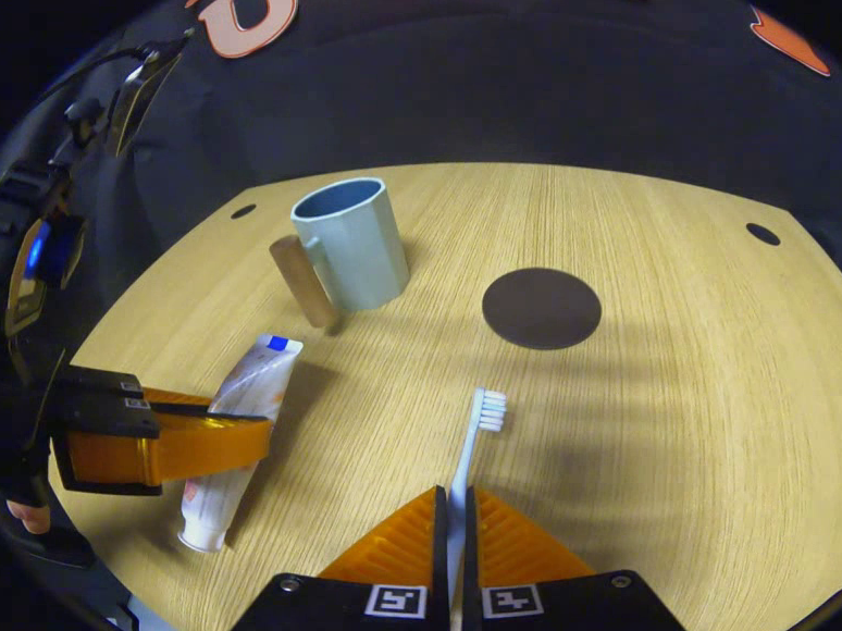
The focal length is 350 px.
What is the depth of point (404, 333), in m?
0.26
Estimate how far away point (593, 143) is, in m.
0.39
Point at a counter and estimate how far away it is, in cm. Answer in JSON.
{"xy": [676, 433], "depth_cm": 17.3}
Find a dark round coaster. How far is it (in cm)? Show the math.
Pixel: (541, 308)
Opposite edges: (482, 308), (602, 308)
Size in the image = 602 - 482 = 120 px
Real size ~ 9.2 cm
Depth = focal length * real size / size in the image = 350 * 9.2 / 120 = 26.8 cm
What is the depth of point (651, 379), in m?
0.20
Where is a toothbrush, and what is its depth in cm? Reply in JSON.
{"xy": [460, 482], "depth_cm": 15.1}
